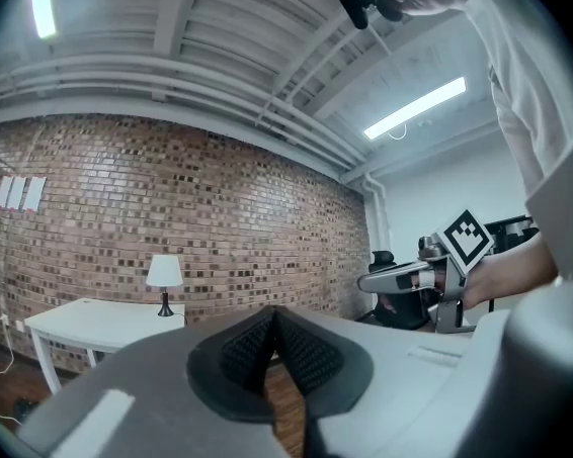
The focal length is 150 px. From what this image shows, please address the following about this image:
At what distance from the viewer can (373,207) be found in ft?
9.688

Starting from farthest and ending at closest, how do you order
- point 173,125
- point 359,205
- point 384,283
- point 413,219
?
1. point 359,205
2. point 413,219
3. point 173,125
4. point 384,283

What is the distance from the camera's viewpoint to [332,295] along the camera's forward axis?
1924 millimetres

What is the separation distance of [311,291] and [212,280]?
1126mm

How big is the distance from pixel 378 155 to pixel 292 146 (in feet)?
4.613

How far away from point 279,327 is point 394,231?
2.931 m

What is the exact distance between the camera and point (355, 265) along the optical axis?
7.876 ft

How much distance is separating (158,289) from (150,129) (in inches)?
55.80

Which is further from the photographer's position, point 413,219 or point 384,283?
point 413,219

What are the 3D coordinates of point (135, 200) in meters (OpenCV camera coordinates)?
(-1.143, -0.225, 0.838)

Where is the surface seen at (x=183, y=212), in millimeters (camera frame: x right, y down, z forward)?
(-819, -134, 1063)

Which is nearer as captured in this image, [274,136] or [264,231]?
[264,231]

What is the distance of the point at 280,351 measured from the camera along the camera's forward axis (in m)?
0.091

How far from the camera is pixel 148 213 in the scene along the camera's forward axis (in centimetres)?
89.2

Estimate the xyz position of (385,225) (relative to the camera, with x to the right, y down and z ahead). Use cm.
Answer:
(175.1, -5.8, 248.7)

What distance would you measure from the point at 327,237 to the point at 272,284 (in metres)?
1.032

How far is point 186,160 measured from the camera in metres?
1.135

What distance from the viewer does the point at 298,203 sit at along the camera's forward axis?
184.2 centimetres

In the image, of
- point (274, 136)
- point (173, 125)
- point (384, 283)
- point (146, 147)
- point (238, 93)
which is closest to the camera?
point (384, 283)

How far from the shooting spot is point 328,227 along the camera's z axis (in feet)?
6.936

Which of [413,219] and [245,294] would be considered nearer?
[245,294]

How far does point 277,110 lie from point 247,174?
935mm

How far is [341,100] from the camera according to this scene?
135.3 cm
